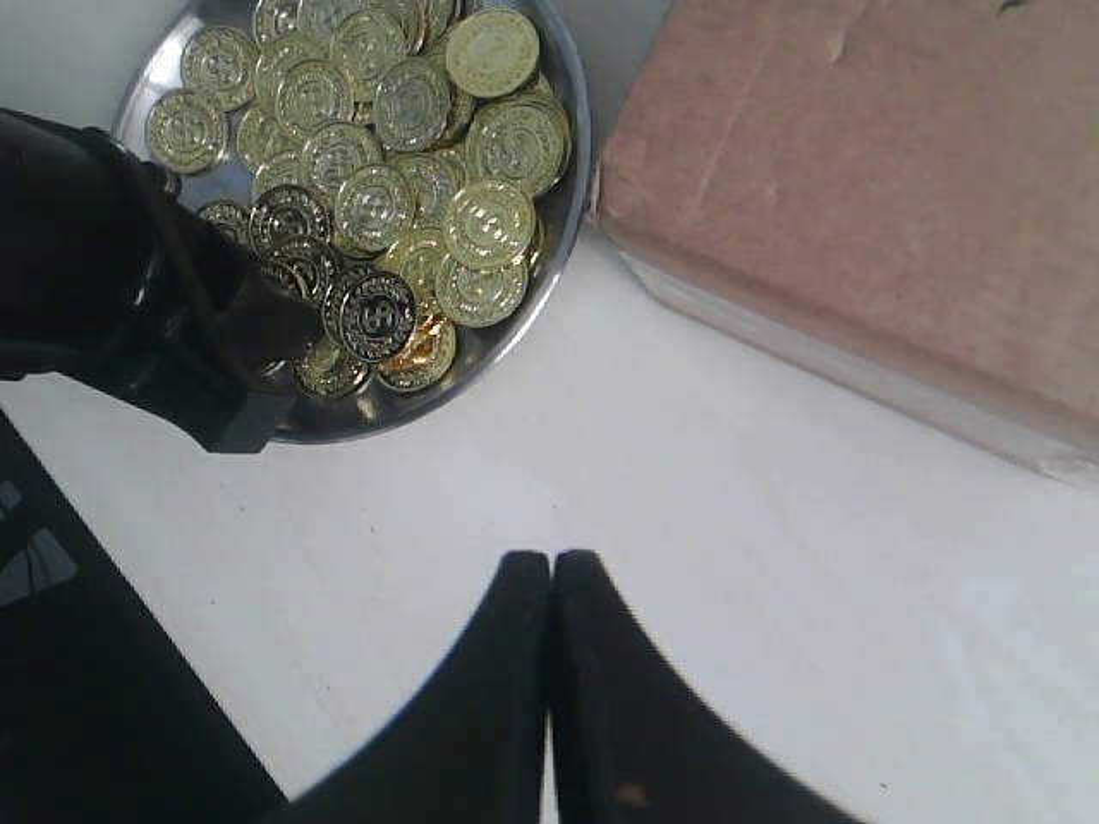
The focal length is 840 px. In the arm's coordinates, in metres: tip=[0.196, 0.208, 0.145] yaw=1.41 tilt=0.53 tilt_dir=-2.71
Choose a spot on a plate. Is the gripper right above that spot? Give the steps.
Plate: at (579, 155)
Where the gripper would land: (691, 520)
Offset right in the image ≈ -0.032 m
Offset up in the image ≈ 0.113 m
Image right, in the arm's axes = (cos(yaw), sin(yaw)) = (cos(1.41), sin(1.41)) = (0.160, 0.987)
Image up, in the arm's axes = (-sin(yaw), cos(yaw)) = (-0.987, 0.160)
Move = offset right * image right + offset up * image up = -0.032 * (0.160, 0.987) + 0.113 * (-0.987, 0.160) = (-0.117, -0.014) m
New position = tip + move = (0.196, 0.208) + (-0.117, -0.014) = (0.079, 0.194) m
Distance to move = sqrt((-0.117)^2 + (-0.014)^2) = 0.118 m
Lined up (within 0.02 m)? 0.118 >= 0.02, so no
